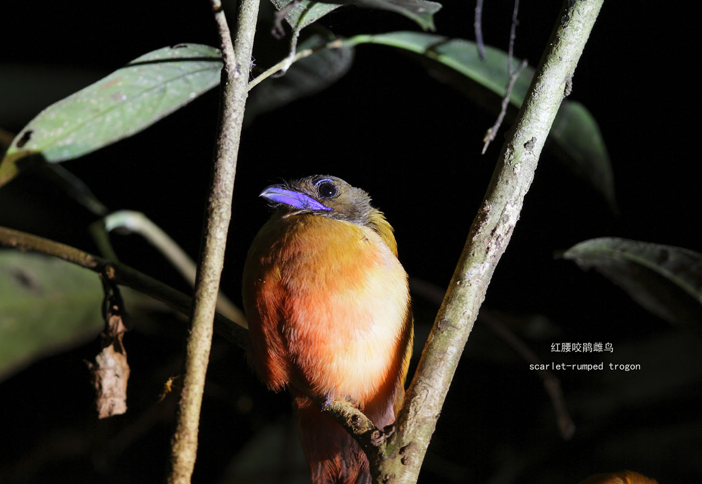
Question: Give the depth of the drooping leaf at (495,80) relative to the camera. Report lengths in metres.
Answer: 0.299

Question: Checking: how far is the point at (8,118) from my camera right now, in metres?
Answer: 0.404

Question: How far away does the point at (447,158) sit from the point where this was shot, in metres?
Answer: 0.395

